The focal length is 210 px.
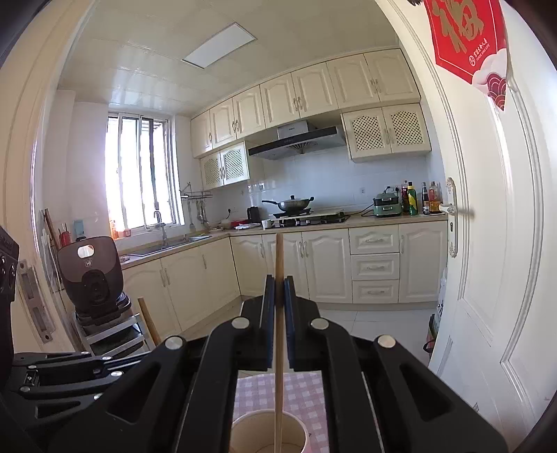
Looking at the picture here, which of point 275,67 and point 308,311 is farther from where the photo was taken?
point 275,67

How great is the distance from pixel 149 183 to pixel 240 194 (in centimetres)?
115.4

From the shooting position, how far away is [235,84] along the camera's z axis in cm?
189.4

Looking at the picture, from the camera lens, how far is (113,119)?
1.57 meters

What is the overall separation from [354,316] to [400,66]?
2.21 meters

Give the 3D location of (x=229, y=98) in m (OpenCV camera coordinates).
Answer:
(-0.542, -1.464, 2.095)

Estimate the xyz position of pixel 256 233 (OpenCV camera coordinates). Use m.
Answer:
(-0.200, 0.063, 2.028)

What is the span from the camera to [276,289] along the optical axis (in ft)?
0.36

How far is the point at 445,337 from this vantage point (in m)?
0.52

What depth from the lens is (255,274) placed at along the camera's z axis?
6.933 feet

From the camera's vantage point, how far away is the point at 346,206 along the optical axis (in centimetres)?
210.7

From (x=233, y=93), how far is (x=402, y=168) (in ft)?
6.45

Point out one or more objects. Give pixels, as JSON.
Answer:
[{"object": "cup", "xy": [268, 434]}, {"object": "appliance", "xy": [92, 275]}]

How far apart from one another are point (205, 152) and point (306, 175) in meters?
1.25

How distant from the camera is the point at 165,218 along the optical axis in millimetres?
2211

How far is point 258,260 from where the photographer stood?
206.0 centimetres

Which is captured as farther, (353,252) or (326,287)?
(326,287)

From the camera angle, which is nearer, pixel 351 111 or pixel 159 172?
pixel 351 111
